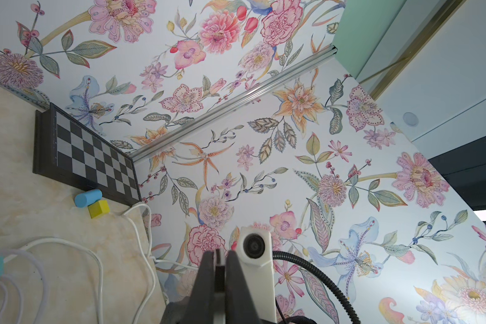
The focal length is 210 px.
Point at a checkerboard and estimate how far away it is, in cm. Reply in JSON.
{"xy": [74, 157], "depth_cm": 46.2}
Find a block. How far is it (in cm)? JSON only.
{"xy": [99, 207], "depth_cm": 48.2}
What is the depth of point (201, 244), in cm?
72.1
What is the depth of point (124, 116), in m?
0.670
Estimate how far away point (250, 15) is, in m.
0.581
